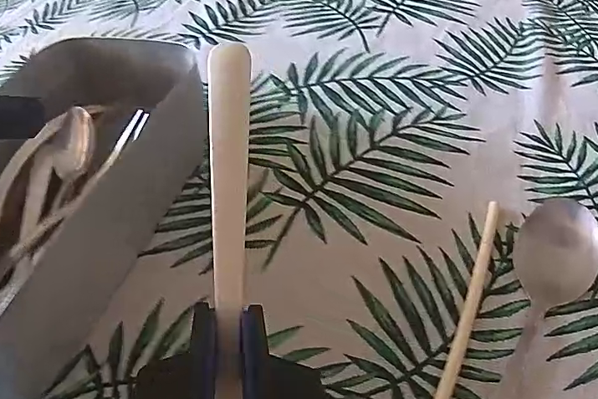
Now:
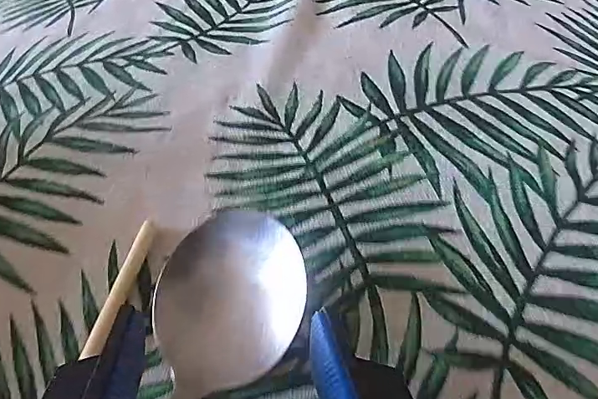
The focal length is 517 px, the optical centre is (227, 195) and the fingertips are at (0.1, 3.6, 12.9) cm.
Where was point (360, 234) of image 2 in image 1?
out of view
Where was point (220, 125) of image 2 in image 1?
[518, 144]
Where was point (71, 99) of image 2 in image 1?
[396, 105]
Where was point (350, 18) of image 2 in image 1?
[579, 81]
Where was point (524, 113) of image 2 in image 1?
out of view
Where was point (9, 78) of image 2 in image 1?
[326, 77]
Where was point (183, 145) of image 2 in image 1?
[497, 154]
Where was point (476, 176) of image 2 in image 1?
out of view
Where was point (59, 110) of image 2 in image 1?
[392, 112]
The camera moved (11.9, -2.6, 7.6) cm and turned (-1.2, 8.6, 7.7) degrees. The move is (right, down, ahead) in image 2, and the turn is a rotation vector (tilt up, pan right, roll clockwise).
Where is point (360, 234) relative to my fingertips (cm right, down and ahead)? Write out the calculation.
Same point in image 1: out of view, so can't triangulate
Depth ~ 15.5 cm
Right of the camera = (x - centre x) * depth / focal length = (360 - 227) * 15.5 / 517 = 4.0 cm
Down from the camera = (y - centre y) * depth / focal length = (234 - 195) * 15.5 / 517 = 1.2 cm
Offset = (right, down, depth) - fingertips = (4.0, 1.2, 15.5) - (0.1, 3.6, 12.9) = (3.9, -2.4, 2.6) cm
Between the fingers? no
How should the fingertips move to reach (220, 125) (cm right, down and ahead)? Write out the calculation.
Same point in image 1: (518, 144)
Lens distortion: too large to triangulate
Depth ~ 19.7 cm
Right of the camera = (x - centre x) * depth / focal length = (220 - 227) * 19.7 / 517 = -0.3 cm
Down from the camera = (y - centre y) * depth / focal length = (125 - 195) * 19.7 / 517 = -2.7 cm
Offset = (right, down, depth) - fingertips = (-0.3, -2.7, 19.7) - (0.1, 3.6, 12.9) = (-0.4, -6.3, 6.8) cm
Between the fingers? no
